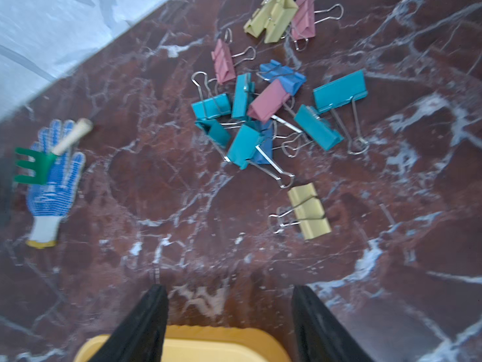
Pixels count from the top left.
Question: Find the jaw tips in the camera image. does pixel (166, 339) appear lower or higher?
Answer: lower

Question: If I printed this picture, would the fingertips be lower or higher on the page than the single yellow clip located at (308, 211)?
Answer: lower

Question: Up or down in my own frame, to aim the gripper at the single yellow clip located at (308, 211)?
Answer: down

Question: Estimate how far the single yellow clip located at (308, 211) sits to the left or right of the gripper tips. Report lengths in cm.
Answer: 8.2 centimeters to the right

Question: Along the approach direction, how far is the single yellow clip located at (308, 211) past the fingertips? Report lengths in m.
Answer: 0.126 meters

